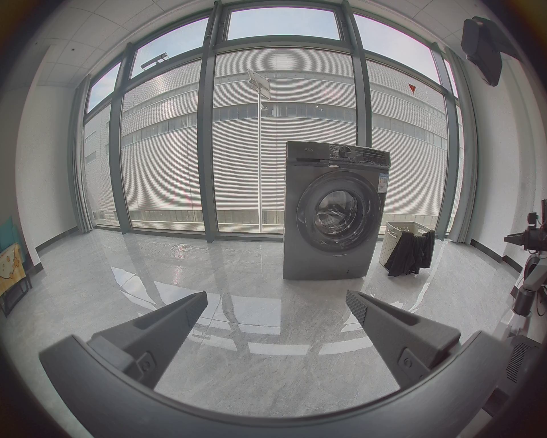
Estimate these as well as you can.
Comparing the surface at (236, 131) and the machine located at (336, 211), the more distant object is the surface at (236, 131).
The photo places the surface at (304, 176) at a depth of 0.71 m.
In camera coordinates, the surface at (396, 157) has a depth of 1.19 m.
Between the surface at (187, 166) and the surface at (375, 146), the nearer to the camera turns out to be the surface at (375, 146).
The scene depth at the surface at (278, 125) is 1.21 m.
